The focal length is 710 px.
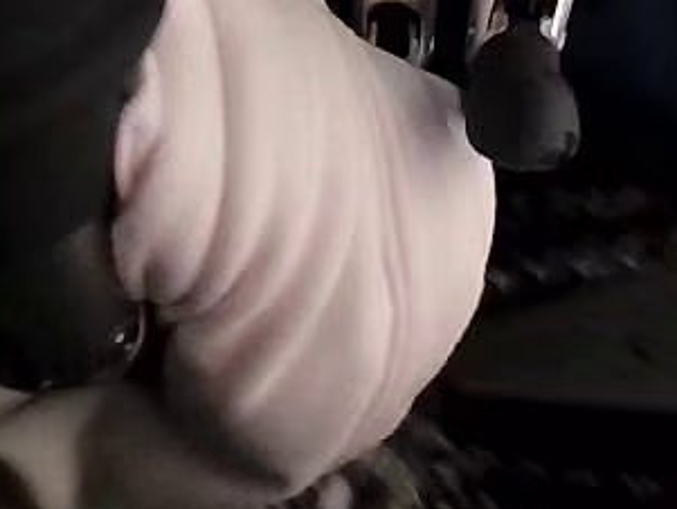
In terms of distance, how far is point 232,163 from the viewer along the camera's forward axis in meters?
0.079

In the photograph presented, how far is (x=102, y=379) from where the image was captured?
8.6 cm

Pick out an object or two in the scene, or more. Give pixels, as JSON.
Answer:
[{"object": "pale pink garment", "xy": [295, 244]}]

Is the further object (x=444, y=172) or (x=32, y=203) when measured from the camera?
(x=444, y=172)

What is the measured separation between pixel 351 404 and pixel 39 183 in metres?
0.050

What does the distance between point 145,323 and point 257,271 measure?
0.050ft

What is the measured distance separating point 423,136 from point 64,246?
5.4cm

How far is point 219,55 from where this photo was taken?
0.077m

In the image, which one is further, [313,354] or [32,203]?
[313,354]

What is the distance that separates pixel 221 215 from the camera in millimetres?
79

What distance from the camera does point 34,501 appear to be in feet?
0.318

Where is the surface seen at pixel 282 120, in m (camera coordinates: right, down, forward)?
(-0.007, -0.016, 0.082)

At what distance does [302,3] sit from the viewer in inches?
3.47

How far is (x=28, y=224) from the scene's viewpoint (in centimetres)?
6.7

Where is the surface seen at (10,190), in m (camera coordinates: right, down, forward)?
(-0.030, -0.006, 0.063)

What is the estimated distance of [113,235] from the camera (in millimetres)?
76
